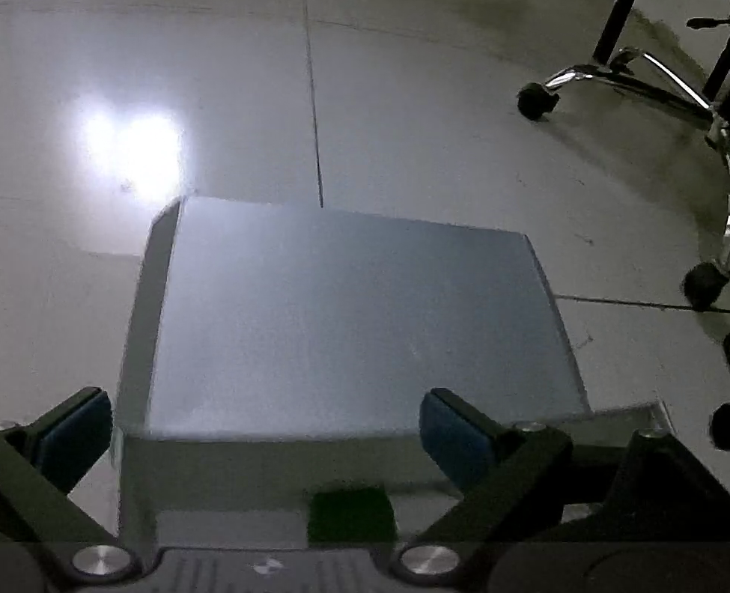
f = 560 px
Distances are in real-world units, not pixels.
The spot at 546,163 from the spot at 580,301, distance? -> Around 24.7 cm.
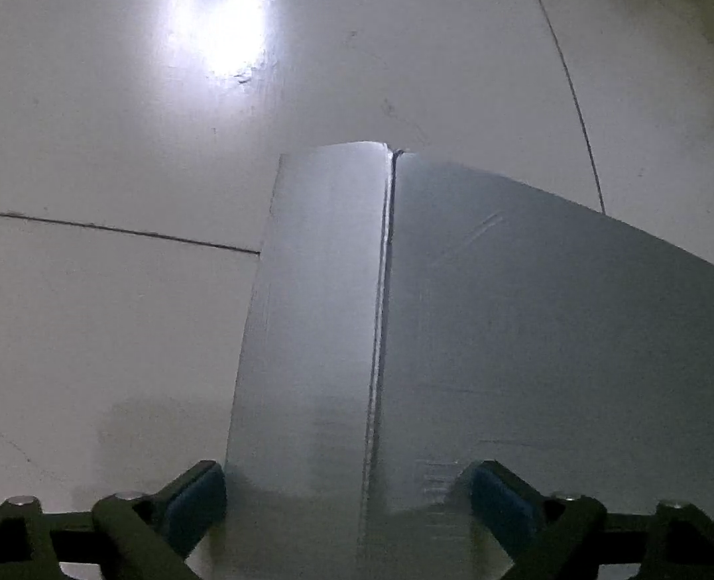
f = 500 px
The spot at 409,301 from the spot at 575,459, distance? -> Around 9.1 cm.
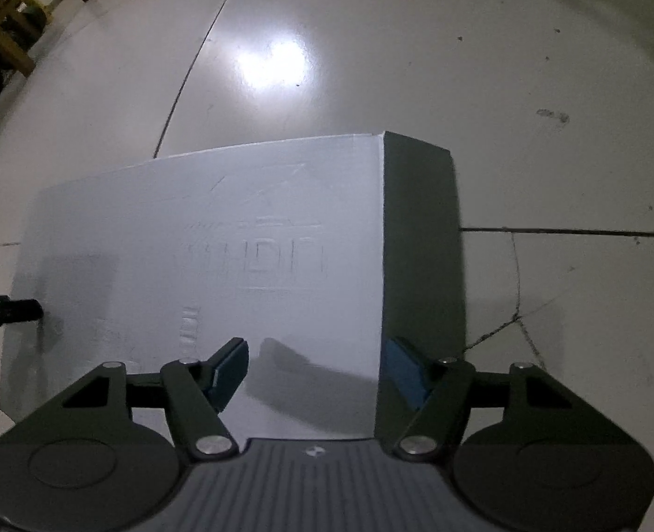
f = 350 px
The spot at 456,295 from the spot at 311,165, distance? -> Around 10.3 cm.
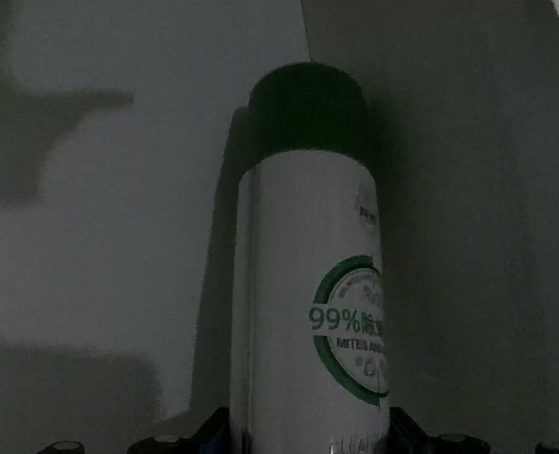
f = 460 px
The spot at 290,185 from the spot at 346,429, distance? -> Around 6.6 cm.
